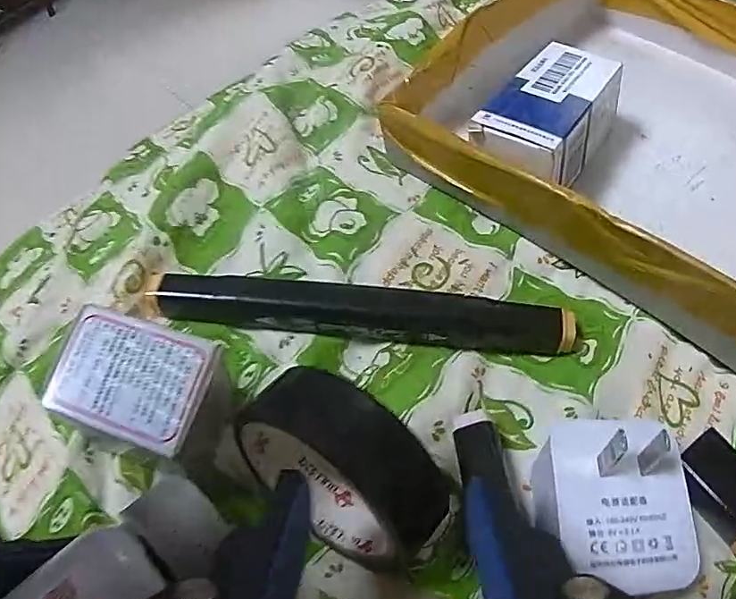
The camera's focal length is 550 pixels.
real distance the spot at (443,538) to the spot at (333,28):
28.9 cm
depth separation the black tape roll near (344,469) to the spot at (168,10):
173.8 cm
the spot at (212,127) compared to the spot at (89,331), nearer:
the spot at (89,331)
